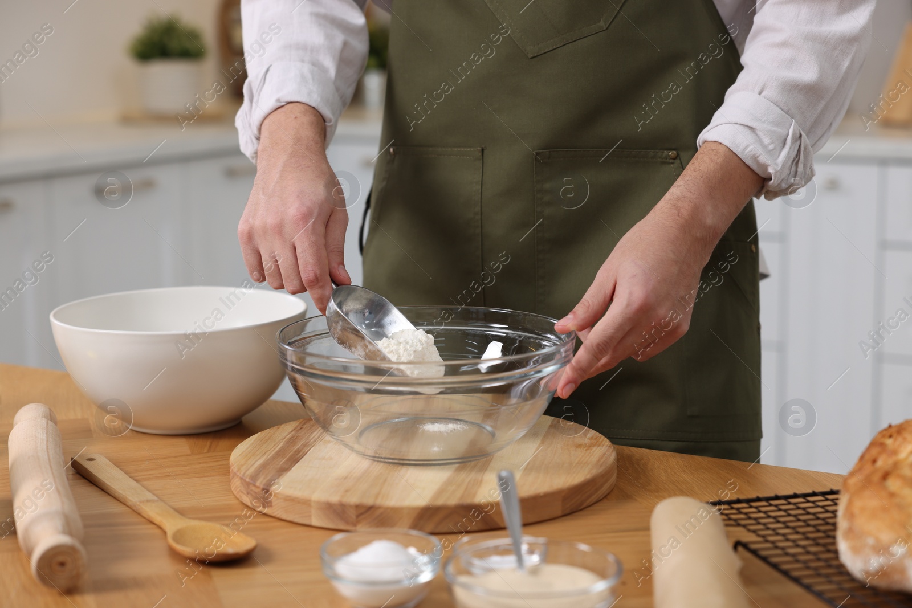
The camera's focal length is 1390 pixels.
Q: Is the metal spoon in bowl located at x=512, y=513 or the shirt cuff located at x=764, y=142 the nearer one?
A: metal spoon in bowl
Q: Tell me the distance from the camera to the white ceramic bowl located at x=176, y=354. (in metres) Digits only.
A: 1.28
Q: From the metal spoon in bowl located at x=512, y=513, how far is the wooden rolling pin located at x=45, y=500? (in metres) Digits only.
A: 0.35
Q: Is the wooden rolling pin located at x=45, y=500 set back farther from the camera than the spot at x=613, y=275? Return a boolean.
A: False
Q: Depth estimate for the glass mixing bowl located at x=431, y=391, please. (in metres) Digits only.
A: 1.16
